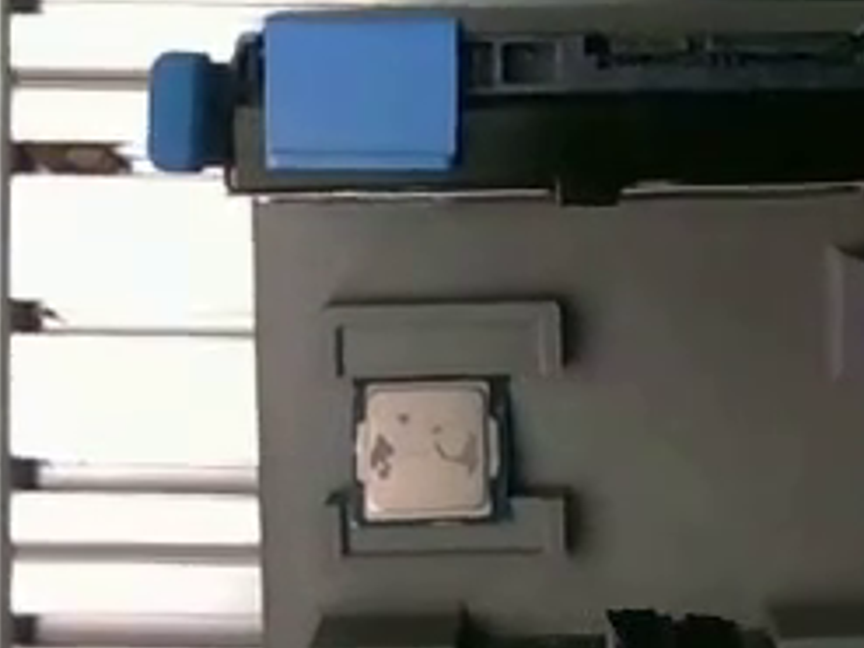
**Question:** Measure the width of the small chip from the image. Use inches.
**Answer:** 1.3

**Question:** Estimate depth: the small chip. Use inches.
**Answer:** 13.1

